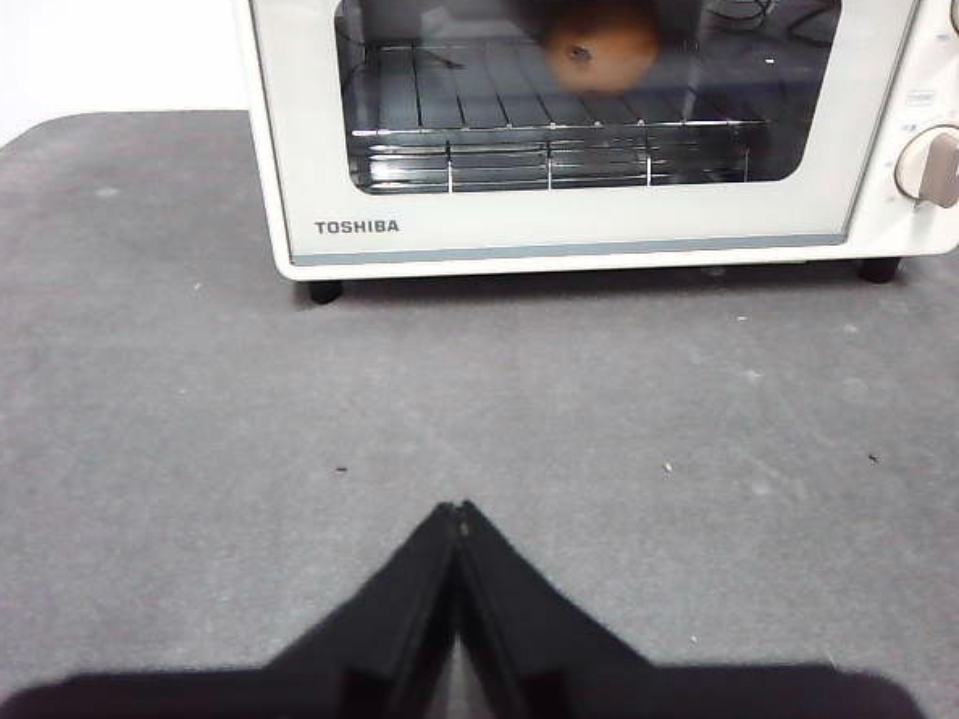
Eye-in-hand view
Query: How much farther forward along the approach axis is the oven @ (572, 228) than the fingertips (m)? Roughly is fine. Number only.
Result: 0.27
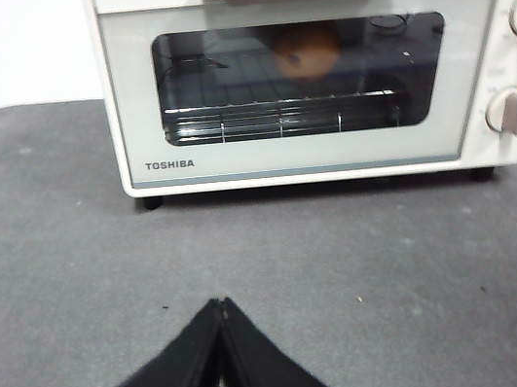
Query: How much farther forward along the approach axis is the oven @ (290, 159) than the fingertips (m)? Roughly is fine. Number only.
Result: 0.28
